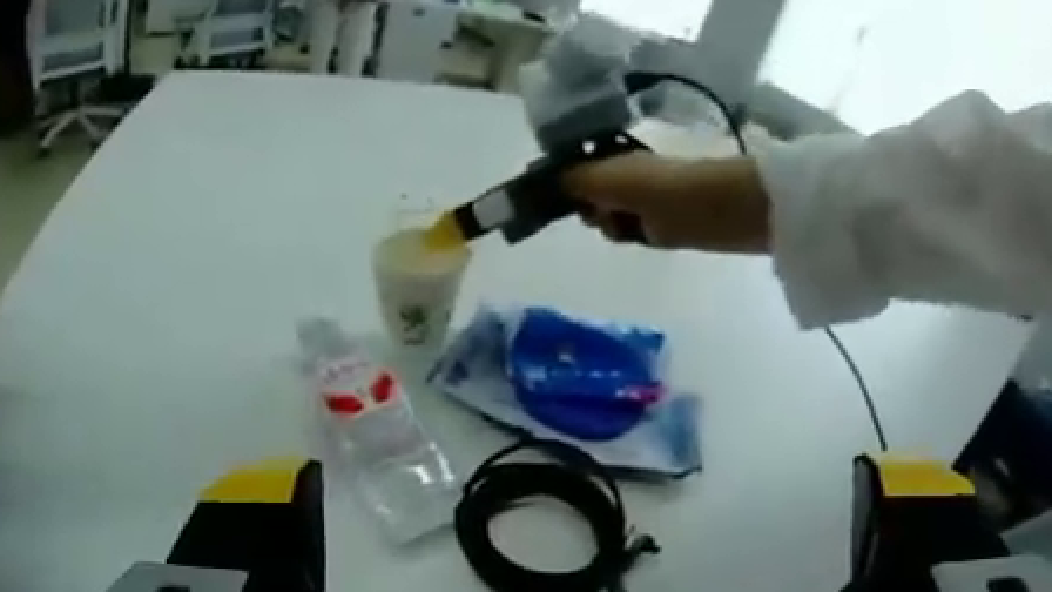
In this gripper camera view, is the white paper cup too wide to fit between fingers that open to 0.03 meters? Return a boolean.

True

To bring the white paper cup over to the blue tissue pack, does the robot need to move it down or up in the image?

Down

